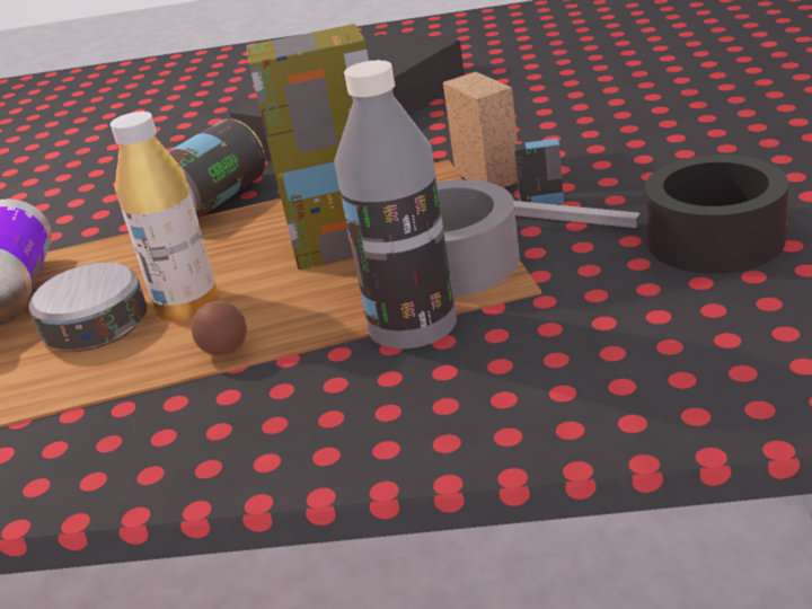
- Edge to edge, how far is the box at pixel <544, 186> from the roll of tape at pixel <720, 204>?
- 9.0 cm.
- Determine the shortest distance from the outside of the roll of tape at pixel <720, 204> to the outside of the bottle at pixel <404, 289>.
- 16.2 cm.
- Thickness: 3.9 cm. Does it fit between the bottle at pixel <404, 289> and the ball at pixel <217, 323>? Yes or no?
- Yes.
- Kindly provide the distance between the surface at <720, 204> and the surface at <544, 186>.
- 14.6 cm.
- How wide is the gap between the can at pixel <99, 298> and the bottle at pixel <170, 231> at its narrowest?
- 0.5 cm.
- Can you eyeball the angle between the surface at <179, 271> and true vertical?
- 0 degrees.
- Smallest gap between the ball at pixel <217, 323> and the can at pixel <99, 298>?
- 7.1 cm.
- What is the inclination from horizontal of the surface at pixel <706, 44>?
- 0 degrees.
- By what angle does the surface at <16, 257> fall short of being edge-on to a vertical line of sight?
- 31 degrees.
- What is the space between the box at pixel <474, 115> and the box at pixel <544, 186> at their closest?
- 3.3 cm.
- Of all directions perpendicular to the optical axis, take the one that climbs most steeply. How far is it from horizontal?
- 59 degrees.
